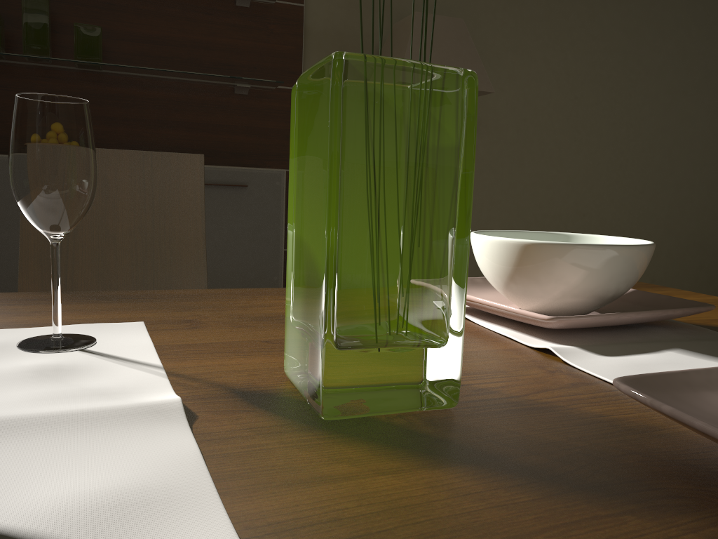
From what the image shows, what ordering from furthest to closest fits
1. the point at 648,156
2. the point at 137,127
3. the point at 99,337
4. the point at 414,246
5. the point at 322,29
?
the point at 648,156 > the point at 322,29 > the point at 137,127 > the point at 99,337 > the point at 414,246

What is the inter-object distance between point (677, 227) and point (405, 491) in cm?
441

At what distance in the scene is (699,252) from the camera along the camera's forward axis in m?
4.29

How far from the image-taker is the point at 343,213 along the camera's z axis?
0.42 m

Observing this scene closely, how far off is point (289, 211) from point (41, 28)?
252cm

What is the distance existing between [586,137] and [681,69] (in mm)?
857

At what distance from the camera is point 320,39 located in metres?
3.17

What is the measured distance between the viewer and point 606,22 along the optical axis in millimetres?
3768

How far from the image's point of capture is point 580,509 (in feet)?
1.07

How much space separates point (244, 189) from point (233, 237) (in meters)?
0.22

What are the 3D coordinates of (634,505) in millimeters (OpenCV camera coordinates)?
(148, 127, 333)

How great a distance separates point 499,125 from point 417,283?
3.36 m

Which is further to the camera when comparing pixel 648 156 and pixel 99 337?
pixel 648 156

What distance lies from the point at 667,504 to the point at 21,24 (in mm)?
3070

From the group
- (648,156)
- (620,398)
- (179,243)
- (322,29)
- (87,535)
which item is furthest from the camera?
(648,156)

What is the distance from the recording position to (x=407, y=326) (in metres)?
0.44

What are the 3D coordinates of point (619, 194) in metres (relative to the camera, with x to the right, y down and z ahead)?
(1.66, -0.48, 3.97)

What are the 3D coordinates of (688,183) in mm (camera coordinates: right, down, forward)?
(2212, -576, 4169)

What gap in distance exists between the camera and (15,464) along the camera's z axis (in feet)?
1.13

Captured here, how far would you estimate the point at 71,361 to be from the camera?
1.78ft

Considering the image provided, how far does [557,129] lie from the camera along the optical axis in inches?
148

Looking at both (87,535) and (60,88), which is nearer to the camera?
(87,535)

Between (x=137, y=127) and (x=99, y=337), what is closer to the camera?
(x=99, y=337)
